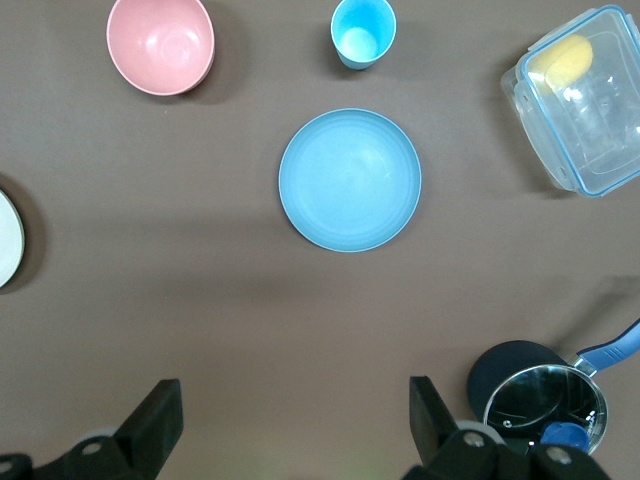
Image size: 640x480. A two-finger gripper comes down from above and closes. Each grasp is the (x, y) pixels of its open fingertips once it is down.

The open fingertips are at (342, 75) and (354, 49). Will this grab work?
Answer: Yes

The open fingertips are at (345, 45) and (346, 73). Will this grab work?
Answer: Yes

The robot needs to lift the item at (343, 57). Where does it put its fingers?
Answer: [[342, 71], [352, 51]]

